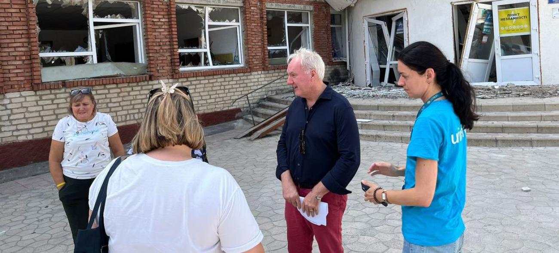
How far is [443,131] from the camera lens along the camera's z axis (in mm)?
2006

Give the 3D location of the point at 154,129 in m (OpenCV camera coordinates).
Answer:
(-0.50, 0.01, 1.77)

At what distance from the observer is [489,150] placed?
7793 millimetres

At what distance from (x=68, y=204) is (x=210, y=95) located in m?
8.29

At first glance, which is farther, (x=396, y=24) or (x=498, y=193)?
(x=396, y=24)

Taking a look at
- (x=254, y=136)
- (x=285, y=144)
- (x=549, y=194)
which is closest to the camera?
(x=285, y=144)

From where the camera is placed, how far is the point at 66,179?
12.1ft

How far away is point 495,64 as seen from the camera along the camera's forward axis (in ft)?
42.3

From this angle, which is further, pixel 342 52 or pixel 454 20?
pixel 342 52

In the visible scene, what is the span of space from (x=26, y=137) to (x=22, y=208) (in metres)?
3.01

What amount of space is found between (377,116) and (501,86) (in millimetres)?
3826

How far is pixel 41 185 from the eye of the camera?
23.9ft

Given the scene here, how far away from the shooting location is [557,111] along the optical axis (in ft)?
27.6

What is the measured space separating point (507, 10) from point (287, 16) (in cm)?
622

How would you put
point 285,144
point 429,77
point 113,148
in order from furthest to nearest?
1. point 113,148
2. point 285,144
3. point 429,77

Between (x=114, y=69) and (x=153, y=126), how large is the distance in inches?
347

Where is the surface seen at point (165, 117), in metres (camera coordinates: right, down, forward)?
(-0.45, -0.03, 1.77)

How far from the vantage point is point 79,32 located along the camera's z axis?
659 inches

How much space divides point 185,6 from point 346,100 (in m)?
9.47

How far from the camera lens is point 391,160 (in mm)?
7473

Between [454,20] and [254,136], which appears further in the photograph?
[454,20]

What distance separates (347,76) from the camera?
15.9 m

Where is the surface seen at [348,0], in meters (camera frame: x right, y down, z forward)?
(2.21, -4.02, 14.16)
